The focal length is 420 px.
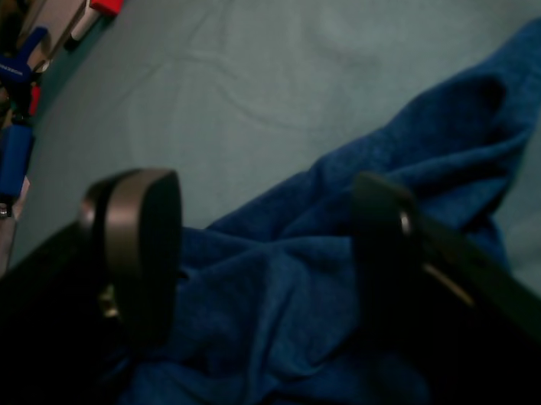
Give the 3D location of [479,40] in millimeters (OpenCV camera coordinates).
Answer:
(83, -65, 170)

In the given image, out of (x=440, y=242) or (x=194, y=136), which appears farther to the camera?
(x=194, y=136)

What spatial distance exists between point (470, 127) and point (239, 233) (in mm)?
125

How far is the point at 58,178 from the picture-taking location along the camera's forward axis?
552mm

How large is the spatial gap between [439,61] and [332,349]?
0.128 m

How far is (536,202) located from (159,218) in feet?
0.397

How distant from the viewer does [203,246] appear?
0.229 metres

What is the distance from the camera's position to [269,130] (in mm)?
253

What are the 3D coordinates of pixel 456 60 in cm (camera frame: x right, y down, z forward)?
(7.7, -5.8, 17.6)

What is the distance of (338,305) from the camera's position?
6.46 inches

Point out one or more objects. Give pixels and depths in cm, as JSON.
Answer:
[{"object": "t-shirt", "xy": [318, 287], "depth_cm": 16.9}]

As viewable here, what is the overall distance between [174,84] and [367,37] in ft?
0.659

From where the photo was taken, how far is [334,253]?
0.163m

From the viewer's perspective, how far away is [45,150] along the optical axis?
0.631 m

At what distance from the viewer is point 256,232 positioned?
218mm

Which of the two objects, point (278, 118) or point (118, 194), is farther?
point (278, 118)

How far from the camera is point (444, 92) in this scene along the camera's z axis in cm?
14.5

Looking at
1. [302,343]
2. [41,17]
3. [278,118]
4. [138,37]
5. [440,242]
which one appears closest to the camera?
[440,242]
